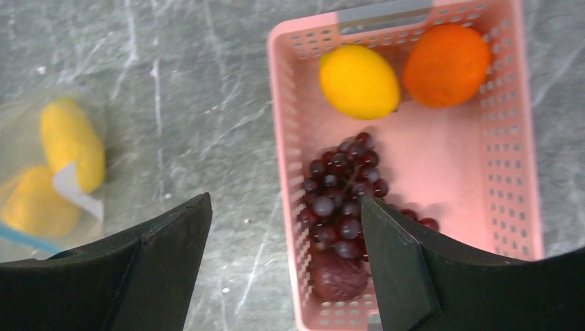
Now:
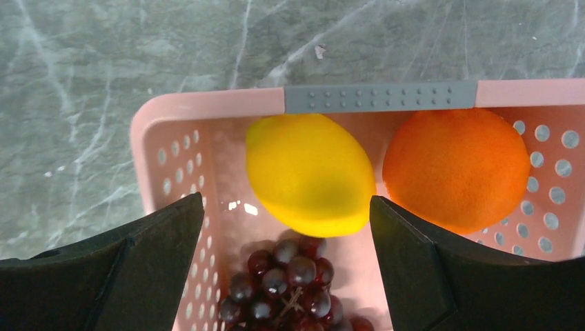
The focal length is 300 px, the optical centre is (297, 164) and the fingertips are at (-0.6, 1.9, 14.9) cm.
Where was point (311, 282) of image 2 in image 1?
[362, 156]
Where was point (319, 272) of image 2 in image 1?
[367, 153]
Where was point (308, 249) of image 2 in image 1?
[360, 140]
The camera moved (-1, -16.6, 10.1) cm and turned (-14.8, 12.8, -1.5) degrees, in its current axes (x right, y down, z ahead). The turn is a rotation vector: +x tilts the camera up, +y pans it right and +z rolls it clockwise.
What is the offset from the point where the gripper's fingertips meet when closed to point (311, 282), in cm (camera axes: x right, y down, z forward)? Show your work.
Match in image 1: (362, 156)
Lens distortion: small
With the camera's turn undone = (362, 156) rotated by (14.8, -12.8, 1.5) degrees = (296, 78)
Shift in y = 78 − 282 = -204 px
Pixels from centre = 78 − 164 = -86 px
Depth = (focal length × move down − pixels from centre × move ahead) ÷ shift = (300 × (-16.6) − (-86) × 10.1) ÷ (-204) = (-4980 − (-868.6)) ÷ (-204) = -4111.4 ÷ (-204) = 20.2 cm
Right of the camera = (x − centre x) × depth ÷ focal length = (311 − 297) × 20.2 ÷ 300 = 0.9 cm
Down from the camera = (y − centre y) × depth ÷ focal length = (282 − 164) × 20.2 ÷ 300 = 7.9 cm
Offset = (right, down, depth) − fingertips = (0.9, 7.9, 20.2) − (-0.6, 1.9, 14.9) = (1.5, 6.0, 5.3) cm
If I closed now, would that point be between the fingertips? no
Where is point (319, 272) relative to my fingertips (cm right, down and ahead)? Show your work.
Match in image 1: (367, 153)
Lens distortion: small
With the camera's turn undone = (367, 153) rotated by (14.8, -12.8, 1.5) degrees = (301, 75)
Shift in y = 75 − 272 = -197 px
Pixels from centre = 75 − 164 = -89 px
Depth = (focal length × move down − pixels from centre × move ahead) ÷ shift = (300 × (-16.6) − (-89) × 10.1) ÷ (-197) = (-4980 − (-898.9)) ÷ (-197) = -4081.1 ÷ (-197) = 20.7 cm
Right of the camera = (x − centre x) × depth ÷ focal length = (319 − 297) × 20.7 ÷ 300 = 1.5 cm
Down from the camera = (y − centre y) × depth ÷ focal length = (272 − 164) × 20.7 ÷ 300 = 7.5 cm
Offset = (right, down, depth) − fingertips = (1.5, 7.5, 20.7) − (-0.6, 1.9, 14.9) = (2.1, 5.6, 5.8) cm
If I closed now, would that point be between the fingertips? no
